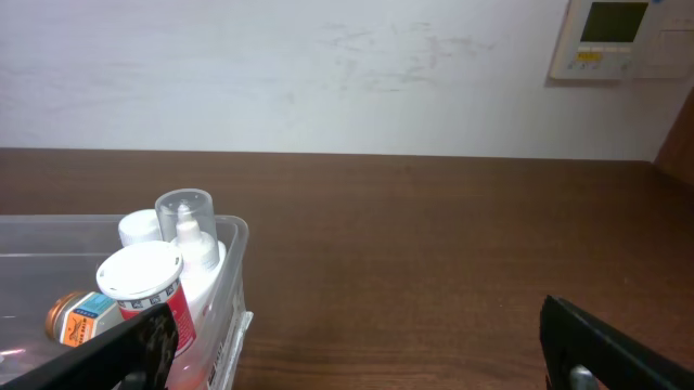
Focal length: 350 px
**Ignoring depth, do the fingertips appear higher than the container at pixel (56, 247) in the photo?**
No.

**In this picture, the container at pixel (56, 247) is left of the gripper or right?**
Should be left.

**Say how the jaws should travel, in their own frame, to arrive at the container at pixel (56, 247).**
You'd move 8.7in left, 3.0in down and 6.0in forward.

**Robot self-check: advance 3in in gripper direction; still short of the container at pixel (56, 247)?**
yes

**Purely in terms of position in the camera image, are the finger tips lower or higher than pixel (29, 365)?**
The finger tips are higher in the camera image.

